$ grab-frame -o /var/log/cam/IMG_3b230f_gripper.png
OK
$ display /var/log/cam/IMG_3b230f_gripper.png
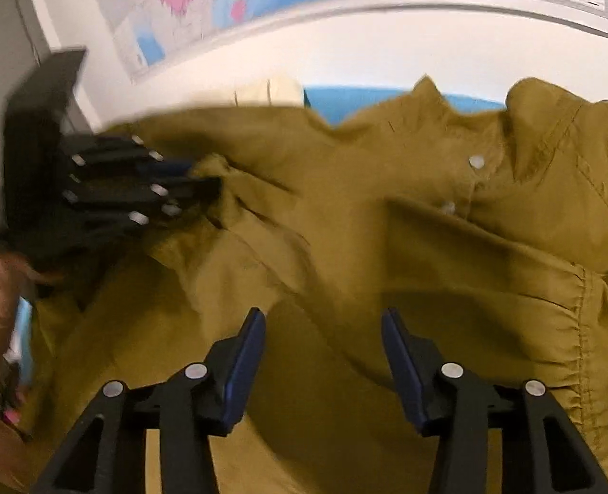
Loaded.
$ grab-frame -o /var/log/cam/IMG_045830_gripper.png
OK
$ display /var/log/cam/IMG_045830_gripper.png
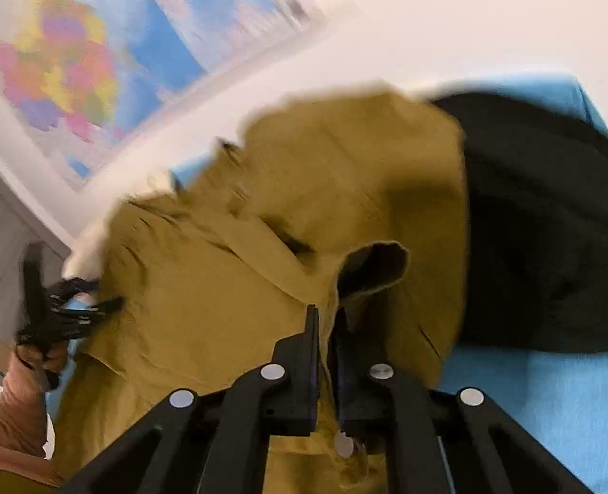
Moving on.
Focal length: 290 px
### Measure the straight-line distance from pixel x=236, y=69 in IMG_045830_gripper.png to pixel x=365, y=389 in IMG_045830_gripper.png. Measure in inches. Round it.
~13 in.

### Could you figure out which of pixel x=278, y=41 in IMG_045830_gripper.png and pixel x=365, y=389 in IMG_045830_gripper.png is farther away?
Pixel x=278, y=41 in IMG_045830_gripper.png.

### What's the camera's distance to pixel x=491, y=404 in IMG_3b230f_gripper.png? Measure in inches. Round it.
~2 in.

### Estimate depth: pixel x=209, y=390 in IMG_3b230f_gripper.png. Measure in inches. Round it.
~3 in.

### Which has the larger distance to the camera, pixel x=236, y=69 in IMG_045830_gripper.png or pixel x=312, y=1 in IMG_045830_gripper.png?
Pixel x=236, y=69 in IMG_045830_gripper.png.

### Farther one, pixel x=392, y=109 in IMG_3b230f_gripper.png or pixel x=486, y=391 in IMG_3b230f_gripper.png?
Pixel x=392, y=109 in IMG_3b230f_gripper.png.

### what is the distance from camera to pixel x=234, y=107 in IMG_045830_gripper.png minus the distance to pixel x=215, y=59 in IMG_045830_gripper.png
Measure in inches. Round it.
~2 in.

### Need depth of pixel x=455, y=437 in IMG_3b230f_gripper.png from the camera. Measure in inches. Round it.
~2 in.

